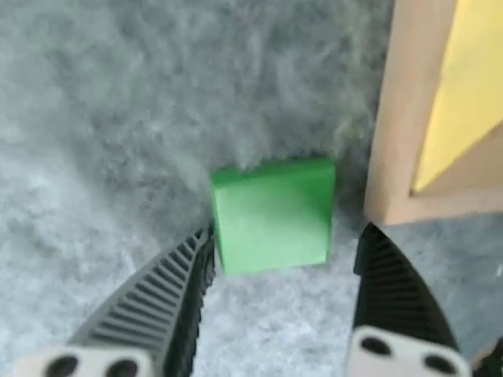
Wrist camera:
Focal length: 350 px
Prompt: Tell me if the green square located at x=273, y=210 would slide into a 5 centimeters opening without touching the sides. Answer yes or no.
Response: yes

